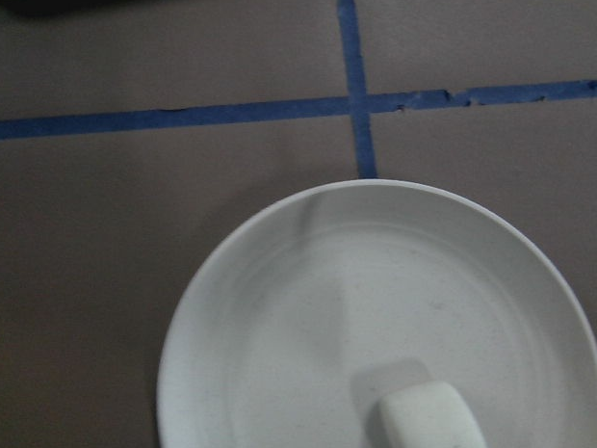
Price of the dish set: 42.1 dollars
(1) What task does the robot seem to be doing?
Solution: Picking up or placing something in a dish
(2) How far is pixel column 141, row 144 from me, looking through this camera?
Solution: 0.234m
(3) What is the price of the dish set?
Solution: The dish set costs 42.1 dollars.
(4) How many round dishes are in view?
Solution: One
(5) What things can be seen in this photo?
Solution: A round white dish, a small white object, blue tape, a brown surface, a dark object at the top edge
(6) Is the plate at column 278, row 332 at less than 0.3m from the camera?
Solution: yes
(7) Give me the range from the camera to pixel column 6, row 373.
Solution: 0.222m
